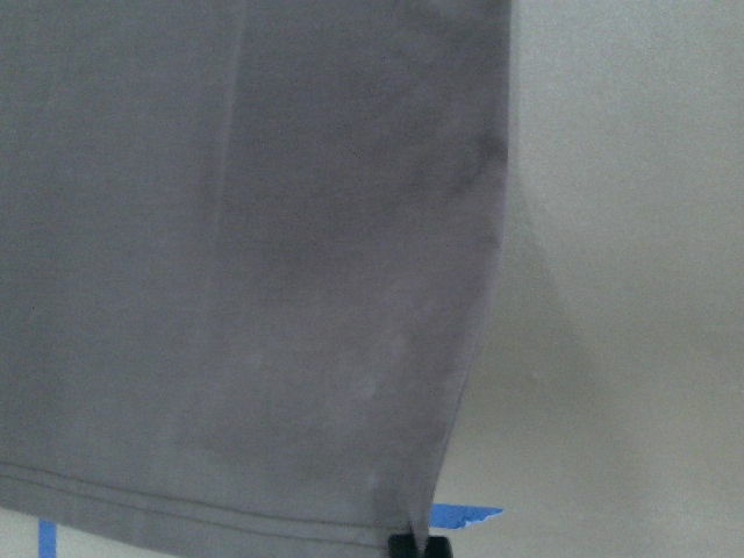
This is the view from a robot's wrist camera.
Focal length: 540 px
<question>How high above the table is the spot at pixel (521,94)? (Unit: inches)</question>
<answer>approx. 0.0 inches</answer>
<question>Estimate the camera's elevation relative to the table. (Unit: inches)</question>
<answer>approx. 9.0 inches</answer>
